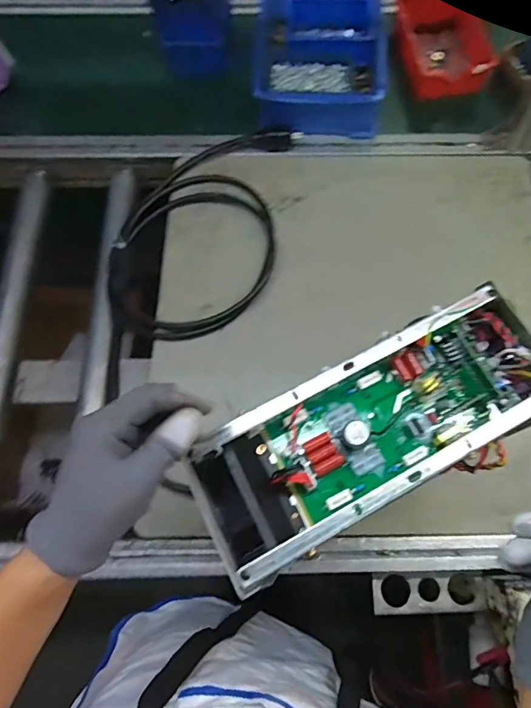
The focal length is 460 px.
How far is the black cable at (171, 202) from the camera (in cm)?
73.1
